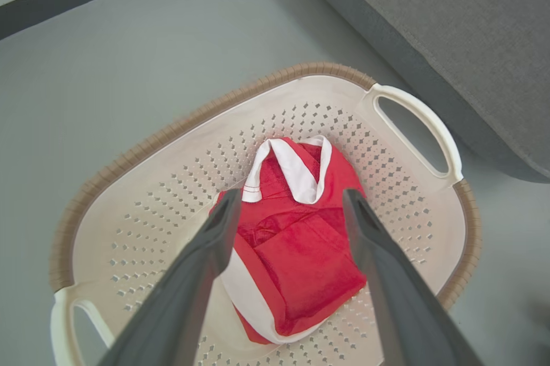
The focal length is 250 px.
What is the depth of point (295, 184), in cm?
28.7
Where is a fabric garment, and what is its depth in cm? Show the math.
Pixel: (291, 275)
Opposite edges: (290, 139), (294, 341)
Size in pixels = sqrt((294 - 290)**2 + (341 - 139)**2) = 202 px
True size ~ 21.8 cm
Depth = focal length * true size / size in pixels = 250 * 21.8 / 202 = 27.0 cm
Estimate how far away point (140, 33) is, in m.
0.370
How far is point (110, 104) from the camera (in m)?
0.338
